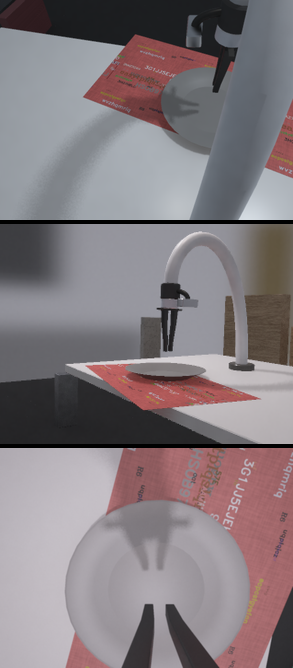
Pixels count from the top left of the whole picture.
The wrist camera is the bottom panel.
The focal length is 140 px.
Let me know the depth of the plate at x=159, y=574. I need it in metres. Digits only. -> 0.209
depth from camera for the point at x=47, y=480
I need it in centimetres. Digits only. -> 20.0
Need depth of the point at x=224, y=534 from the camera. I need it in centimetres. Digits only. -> 18.4
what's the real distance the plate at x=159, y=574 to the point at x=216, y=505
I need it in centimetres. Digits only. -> 12.8
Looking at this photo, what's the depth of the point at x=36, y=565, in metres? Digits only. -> 0.213
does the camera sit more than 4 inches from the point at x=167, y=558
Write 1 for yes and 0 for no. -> 1
